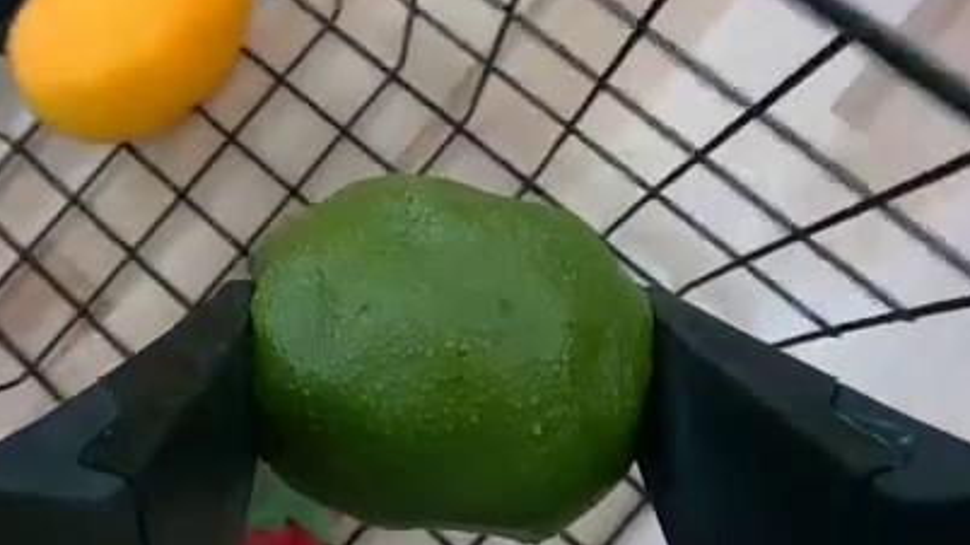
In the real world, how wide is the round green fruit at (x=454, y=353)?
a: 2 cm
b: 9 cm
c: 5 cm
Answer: c: 5 cm
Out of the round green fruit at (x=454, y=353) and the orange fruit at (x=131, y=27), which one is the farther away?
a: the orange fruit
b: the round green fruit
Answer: a: the orange fruit
